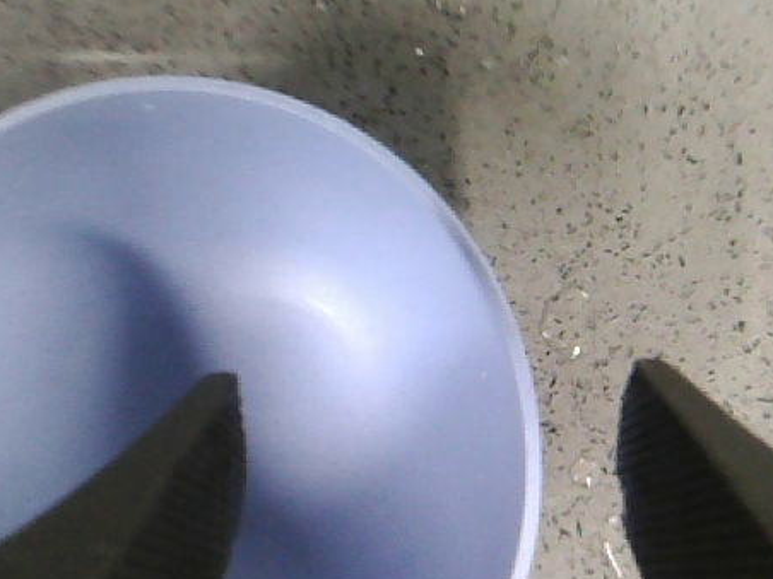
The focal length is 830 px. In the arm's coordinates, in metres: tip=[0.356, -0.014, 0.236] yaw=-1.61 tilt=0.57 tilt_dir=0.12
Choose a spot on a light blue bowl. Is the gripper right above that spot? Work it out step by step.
Light blue bowl: pixel (134, 236)
Spot straight below the gripper: (473, 408)
Gap right in the picture ≈ -0.087 m
Gap up in the picture ≈ 0.045 m
Picture right, in the arm's axes = (cos(yaw), sin(yaw)) = (cos(-1.61), sin(-1.61)) = (-0.039, -0.999)
Picture up, in the arm's axes = (-sin(yaw), cos(yaw)) = (0.999, -0.039)
Move = gap right × picture right + gap up × picture up = -0.087 × (-0.039, -0.999) + 0.045 × (0.999, -0.039) = (0.048, 0.085) m
New position = tip + move = (0.356, -0.014) + (0.048, 0.085) = (0.404, 0.071) m
Length of the move = √(0.048² + 0.085²) = 0.098 m
Lined up (within 0.02 m)? 0.098 ≥ 0.02, so no
